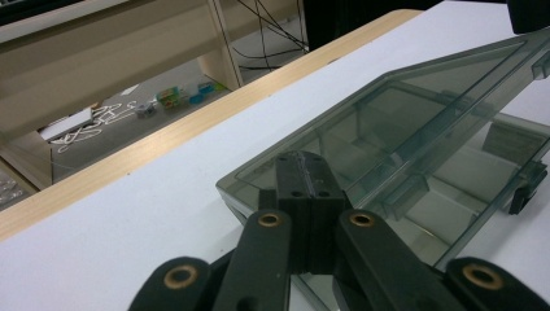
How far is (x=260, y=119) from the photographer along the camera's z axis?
345mm

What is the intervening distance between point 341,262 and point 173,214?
8.54 inches

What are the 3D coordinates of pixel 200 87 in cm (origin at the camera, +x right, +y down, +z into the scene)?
(-52.9, -48.9, 200.9)

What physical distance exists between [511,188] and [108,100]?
8.207 feet

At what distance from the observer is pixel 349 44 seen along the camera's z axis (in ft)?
1.675

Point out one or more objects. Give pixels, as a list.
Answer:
- smoky lid [415, 122]

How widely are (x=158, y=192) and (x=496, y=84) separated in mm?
283

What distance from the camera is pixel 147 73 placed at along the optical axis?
4.783 feet

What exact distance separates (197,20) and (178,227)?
1.480m

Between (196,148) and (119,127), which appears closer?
(196,148)

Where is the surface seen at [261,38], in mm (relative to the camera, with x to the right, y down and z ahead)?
(-111, -999, 2382)

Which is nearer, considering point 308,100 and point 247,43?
point 308,100

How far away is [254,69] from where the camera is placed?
2.008 meters

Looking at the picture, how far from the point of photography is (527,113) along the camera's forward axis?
0.262 meters

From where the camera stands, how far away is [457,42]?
39.8 cm

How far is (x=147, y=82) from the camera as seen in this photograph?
7.427ft

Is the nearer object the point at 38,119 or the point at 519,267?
the point at 519,267

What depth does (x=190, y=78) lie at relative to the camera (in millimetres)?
2166
